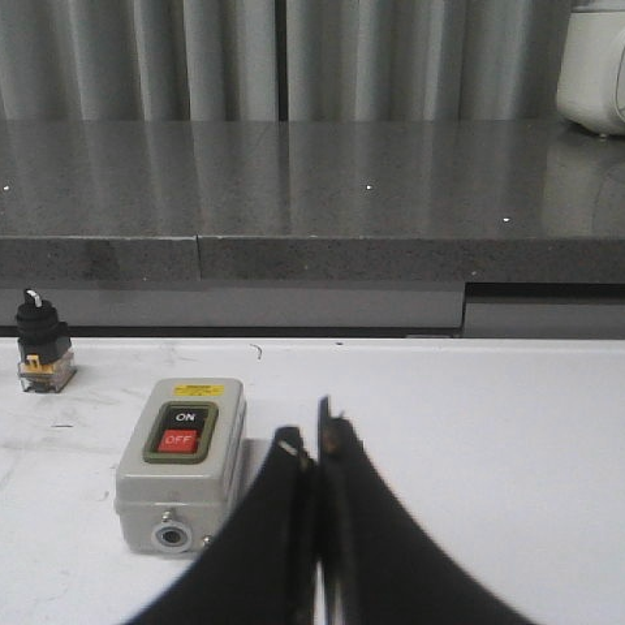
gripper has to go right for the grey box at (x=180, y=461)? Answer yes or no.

no

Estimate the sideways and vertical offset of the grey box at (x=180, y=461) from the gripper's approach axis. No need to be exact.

left by 3in and down by 5in

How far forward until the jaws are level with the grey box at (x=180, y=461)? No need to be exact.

7in

